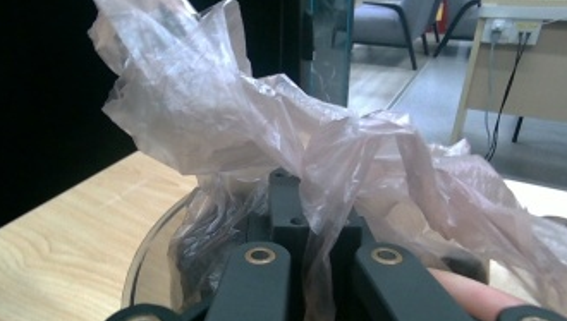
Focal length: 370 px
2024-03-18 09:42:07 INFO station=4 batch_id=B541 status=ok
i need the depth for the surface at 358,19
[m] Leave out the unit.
3.06

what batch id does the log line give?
the batch id is B541.

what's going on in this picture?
a dark gripper is at a crumpled, see-through plastic bag over a clear round container on a light wooden surface, with a person's finger nearby and chairs in the background.

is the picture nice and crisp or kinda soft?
it's kinda soft and grainy, without much fine detail.

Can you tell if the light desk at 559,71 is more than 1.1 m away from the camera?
Yep.

